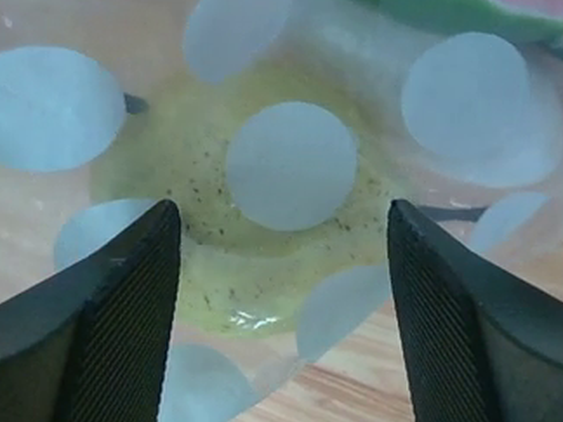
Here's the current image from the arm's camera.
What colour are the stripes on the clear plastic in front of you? It has whitish dots, not stripes.
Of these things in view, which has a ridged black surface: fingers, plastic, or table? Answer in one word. Fingers
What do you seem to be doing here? Picking up a plastic-wrapped item
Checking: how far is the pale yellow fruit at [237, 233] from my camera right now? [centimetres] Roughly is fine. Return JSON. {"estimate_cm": 14}
